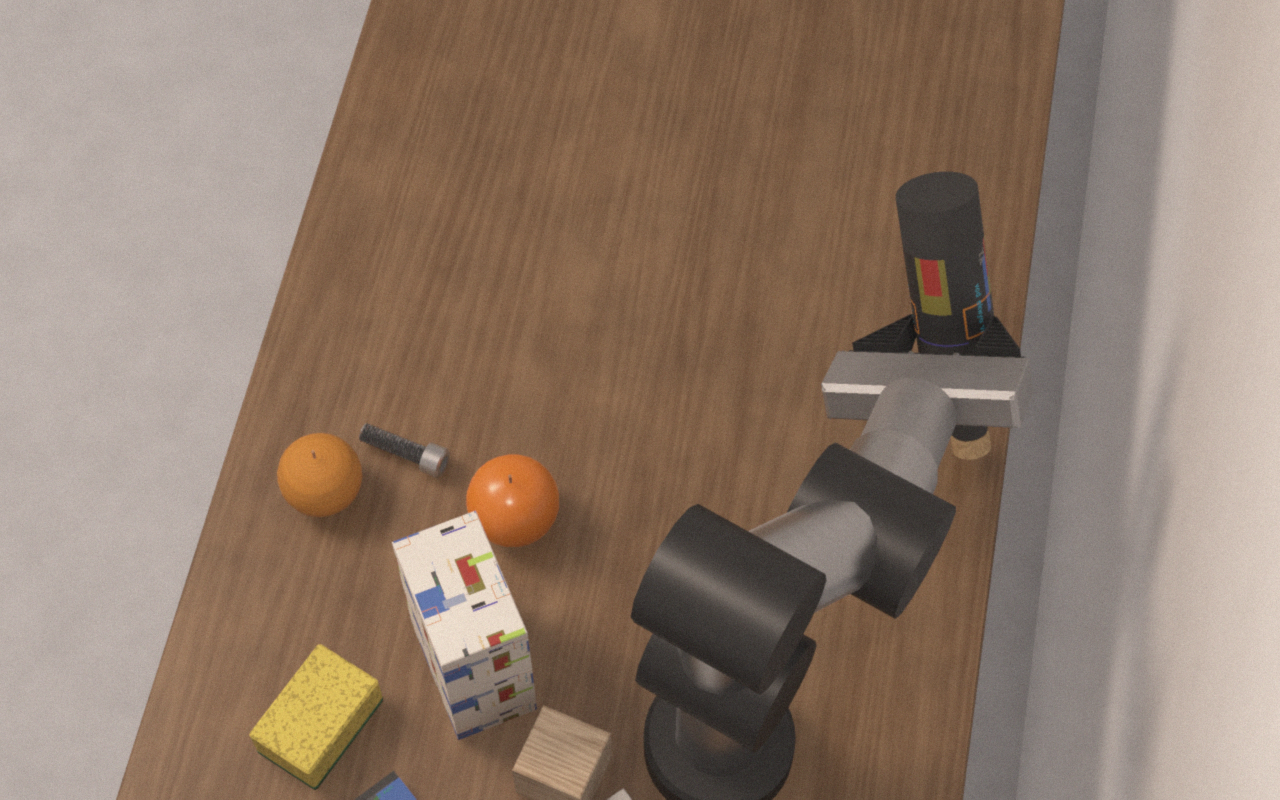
Please estimate how far the bolt at (408, 450) lies from the point at (1139, 200).

The distance from the bolt at (408, 450) to the point at (1139, 200) is 0.81 m.

Please estimate how far the sponge at (317, 716) lies from the bottle at (947, 275).

The distance from the sponge at (317, 716) to the bottle at (947, 275) is 0.56 m.

Please estimate how far the point at (1025, 432) lies from the point at (840, 407).

The distance from the point at (1025, 432) to the point at (840, 407) is 0.96 m.

Please estimate how far the point at (462, 293) lies from the box at (467, 624).

The distance from the point at (462, 293) to the box at (467, 624) is 0.39 m.

Please estimate how far the point at (322, 720) lies from the point at (445, 693).

The distance from the point at (322, 720) to the point at (445, 693) is 0.10 m.

